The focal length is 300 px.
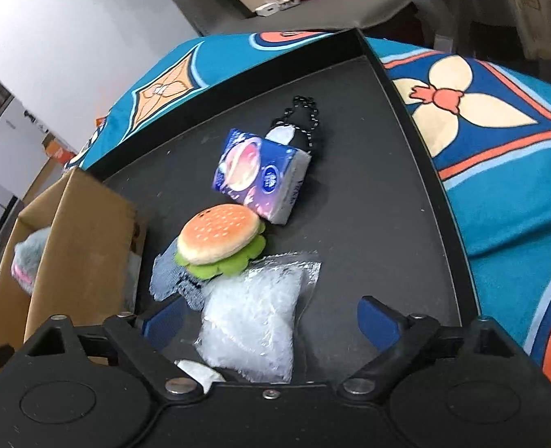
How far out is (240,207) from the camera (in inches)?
8.38

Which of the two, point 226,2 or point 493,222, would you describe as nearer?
point 493,222

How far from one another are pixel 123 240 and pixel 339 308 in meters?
0.192

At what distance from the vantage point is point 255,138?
0.721 feet

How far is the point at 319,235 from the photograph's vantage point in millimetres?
203

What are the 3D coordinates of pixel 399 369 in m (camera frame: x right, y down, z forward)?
(0.029, 0.034, 0.061)

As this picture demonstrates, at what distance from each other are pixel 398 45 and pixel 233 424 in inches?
13.11

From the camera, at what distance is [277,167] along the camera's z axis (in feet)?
0.674

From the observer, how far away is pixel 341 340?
16.3 centimetres

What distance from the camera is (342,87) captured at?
25.7cm

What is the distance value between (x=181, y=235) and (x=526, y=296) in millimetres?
224

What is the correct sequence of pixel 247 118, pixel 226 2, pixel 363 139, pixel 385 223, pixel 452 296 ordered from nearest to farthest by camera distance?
pixel 452 296 < pixel 385 223 < pixel 363 139 < pixel 247 118 < pixel 226 2

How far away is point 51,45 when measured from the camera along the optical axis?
96.2 centimetres

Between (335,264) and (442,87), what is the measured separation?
175mm

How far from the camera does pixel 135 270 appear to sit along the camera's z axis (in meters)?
0.258

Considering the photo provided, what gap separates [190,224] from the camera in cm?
20.5

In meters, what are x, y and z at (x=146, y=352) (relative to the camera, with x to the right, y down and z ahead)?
(-0.033, 0.032, 0.067)

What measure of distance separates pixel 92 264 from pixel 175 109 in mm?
202

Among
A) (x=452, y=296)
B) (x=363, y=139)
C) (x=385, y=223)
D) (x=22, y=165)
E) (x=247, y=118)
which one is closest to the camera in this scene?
(x=452, y=296)

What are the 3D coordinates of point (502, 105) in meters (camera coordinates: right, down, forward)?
(0.180, -0.094, 0.177)

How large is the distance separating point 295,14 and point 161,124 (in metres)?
0.369

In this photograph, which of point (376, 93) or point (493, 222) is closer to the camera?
point (493, 222)
